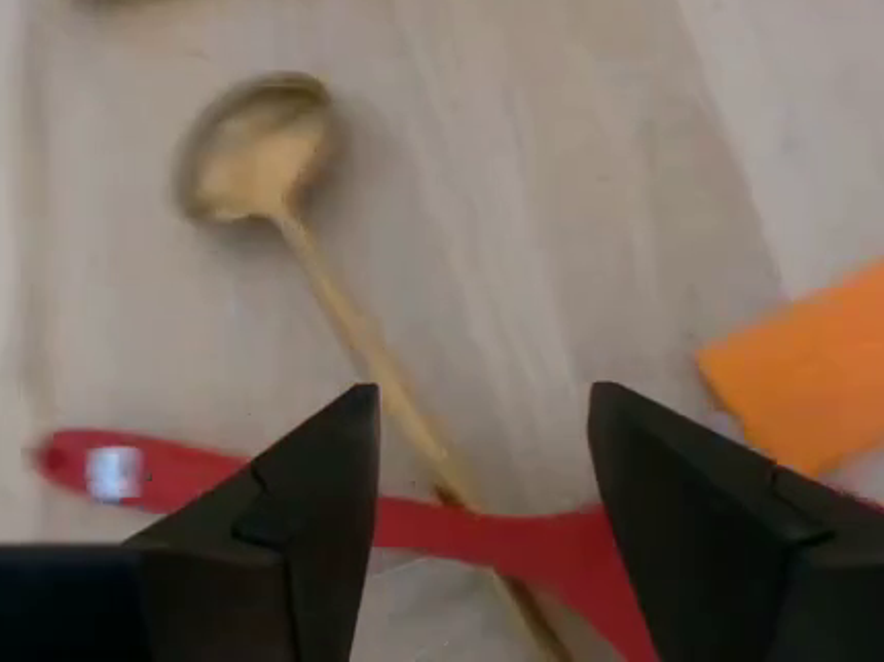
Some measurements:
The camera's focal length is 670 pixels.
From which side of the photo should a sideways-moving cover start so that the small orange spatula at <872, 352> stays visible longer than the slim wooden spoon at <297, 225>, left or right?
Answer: left
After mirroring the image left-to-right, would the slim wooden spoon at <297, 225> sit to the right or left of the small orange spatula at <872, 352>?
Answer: right
